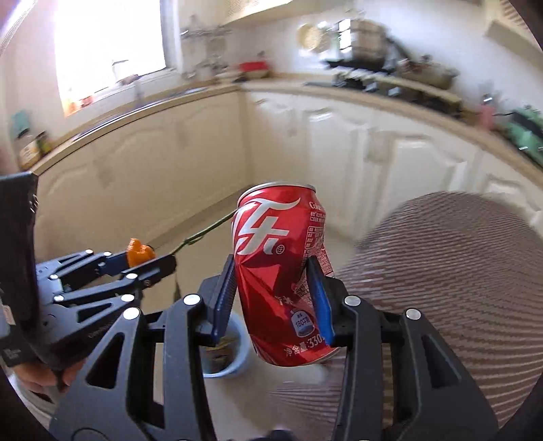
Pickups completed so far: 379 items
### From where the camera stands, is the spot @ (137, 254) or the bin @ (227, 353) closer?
The spot @ (137, 254)

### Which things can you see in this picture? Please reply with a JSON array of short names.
["black gripper", "crumpled red can", "blue round container", "brown textured furniture", "pale cabinets", "countertop", "cooking pots", "stove", "faucet", "window", "small orange object"]

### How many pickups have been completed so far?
So far, 379 items have been picked up.

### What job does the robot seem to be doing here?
Picking up a crushed can

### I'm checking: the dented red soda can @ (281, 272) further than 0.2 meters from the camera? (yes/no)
No

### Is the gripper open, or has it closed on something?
The gripper is closed on something.

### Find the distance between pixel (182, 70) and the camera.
1.22 meters

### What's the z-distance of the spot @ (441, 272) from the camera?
0.17 meters

